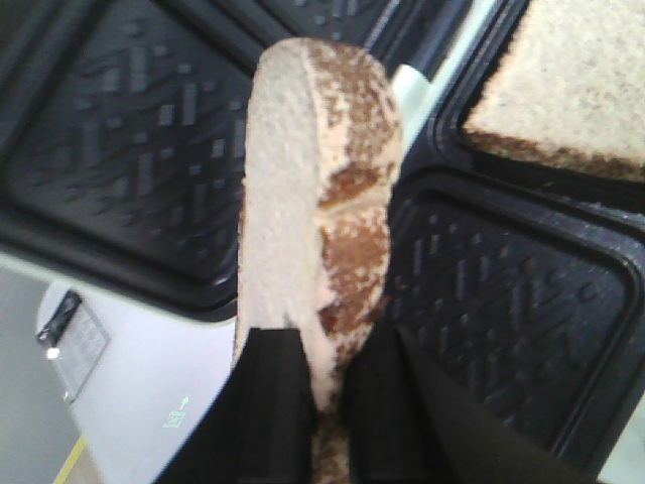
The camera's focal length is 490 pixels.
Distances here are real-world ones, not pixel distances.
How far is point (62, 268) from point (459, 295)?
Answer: The distance from point (62, 268) to point (459, 295) is 0.168 m.
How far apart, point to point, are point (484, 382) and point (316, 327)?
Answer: From point (484, 382) to point (316, 327) it is 0.123 m.
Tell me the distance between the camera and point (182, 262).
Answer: Measured from the camera, point (182, 262) is 0.235 m away.
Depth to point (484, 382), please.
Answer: The image puts point (484, 382) at a depth of 0.194 m.
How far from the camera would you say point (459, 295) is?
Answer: Point (459, 295) has a depth from the camera of 0.214 m.
